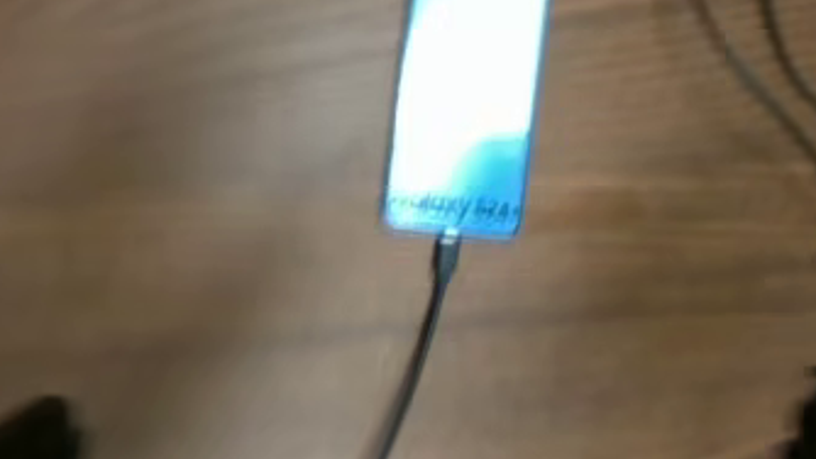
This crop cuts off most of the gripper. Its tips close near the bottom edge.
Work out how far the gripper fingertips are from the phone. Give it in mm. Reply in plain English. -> The gap from the gripper tips to the phone is around 336 millimeters.
